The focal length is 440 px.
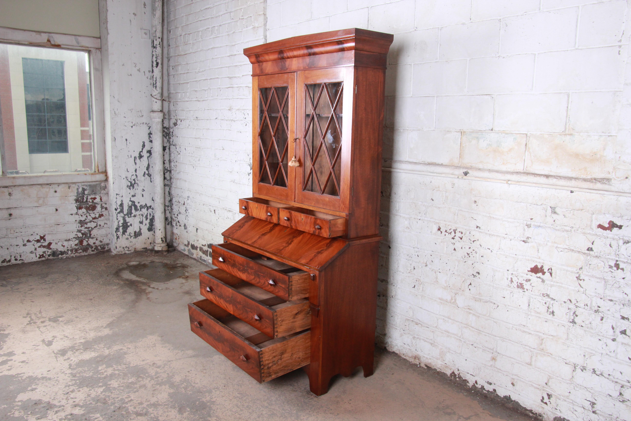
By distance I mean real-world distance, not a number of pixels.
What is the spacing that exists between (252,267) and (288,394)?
2.18 ft

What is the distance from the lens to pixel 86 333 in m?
2.82

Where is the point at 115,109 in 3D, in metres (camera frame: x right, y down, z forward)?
(-1.95, -0.98, 4.29)

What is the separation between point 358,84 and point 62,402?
2068mm

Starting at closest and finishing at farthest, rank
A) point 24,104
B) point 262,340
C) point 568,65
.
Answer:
point 568,65, point 262,340, point 24,104

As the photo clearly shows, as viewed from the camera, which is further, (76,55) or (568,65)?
(76,55)

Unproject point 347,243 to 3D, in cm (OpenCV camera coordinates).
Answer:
(16, 16, 214)

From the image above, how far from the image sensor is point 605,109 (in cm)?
171

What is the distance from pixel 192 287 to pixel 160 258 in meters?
0.94

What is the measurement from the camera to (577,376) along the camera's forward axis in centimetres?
186

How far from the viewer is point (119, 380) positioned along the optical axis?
7.59ft

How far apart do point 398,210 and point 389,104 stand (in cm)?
59

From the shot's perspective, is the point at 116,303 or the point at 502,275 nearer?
the point at 502,275

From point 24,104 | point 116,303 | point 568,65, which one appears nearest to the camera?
point 568,65

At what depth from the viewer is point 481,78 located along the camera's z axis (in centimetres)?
206

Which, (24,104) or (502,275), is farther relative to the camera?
(24,104)

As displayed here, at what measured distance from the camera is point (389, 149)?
8.18 ft

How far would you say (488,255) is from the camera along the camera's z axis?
2.12 m

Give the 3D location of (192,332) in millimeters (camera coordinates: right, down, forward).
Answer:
(-808, 801, 2883)

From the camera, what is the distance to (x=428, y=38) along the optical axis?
2.25m

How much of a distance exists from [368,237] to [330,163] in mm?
430

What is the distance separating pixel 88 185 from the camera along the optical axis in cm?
441

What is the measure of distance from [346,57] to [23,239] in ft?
12.2
